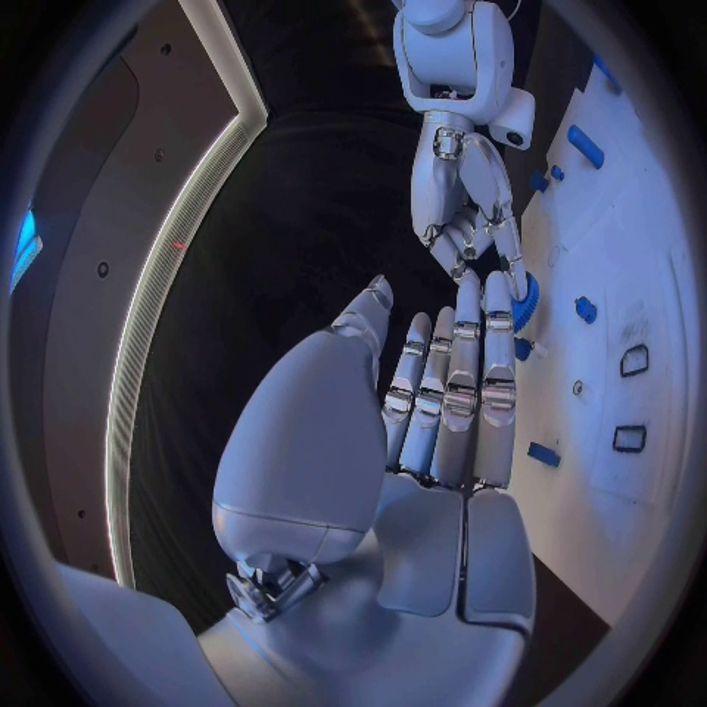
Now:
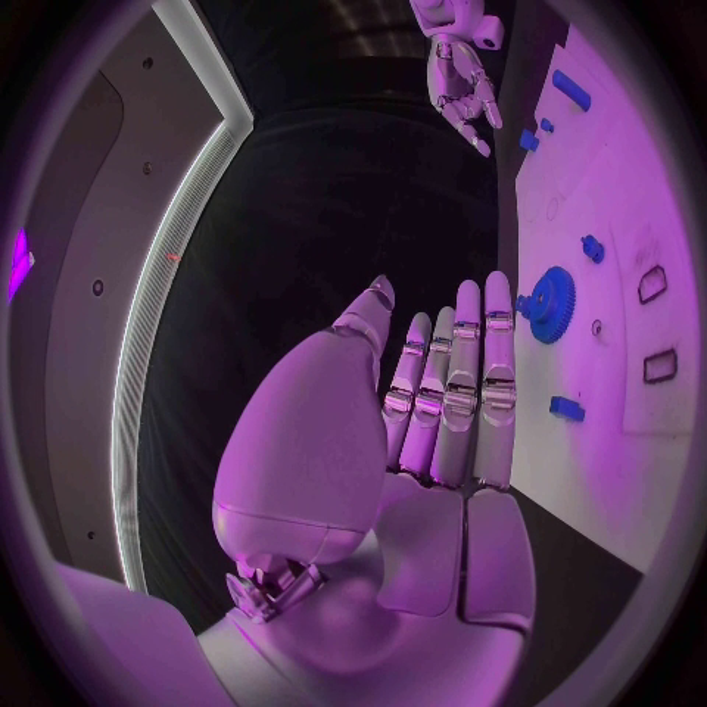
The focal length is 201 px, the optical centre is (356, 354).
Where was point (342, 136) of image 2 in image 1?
[354, 142]
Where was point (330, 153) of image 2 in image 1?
[342, 159]
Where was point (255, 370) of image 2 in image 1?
[255, 368]
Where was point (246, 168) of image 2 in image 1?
[257, 164]
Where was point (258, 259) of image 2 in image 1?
[264, 259]
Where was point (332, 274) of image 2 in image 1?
[336, 282]
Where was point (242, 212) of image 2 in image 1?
[250, 209]
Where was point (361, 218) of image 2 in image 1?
[368, 229]
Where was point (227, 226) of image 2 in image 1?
[235, 220]
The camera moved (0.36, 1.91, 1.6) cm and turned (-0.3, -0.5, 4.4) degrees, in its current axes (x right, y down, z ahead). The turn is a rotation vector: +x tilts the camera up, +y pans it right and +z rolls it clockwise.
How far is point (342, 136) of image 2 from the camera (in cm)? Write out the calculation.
In image 1: (354, 142)
Lens distortion: too large to triangulate
Estimated depth: about 76.6 cm
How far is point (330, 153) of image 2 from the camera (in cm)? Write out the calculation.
In image 1: (342, 159)
Lens distortion: small
With the camera's turn undone = (342, 159) rotated by (0.3, 0.5, -4.4) degrees = (329, 159)
Disparity in y = 159 - 153 = 6 px, too small to triangulate
Estimated depth: about 75.8 cm
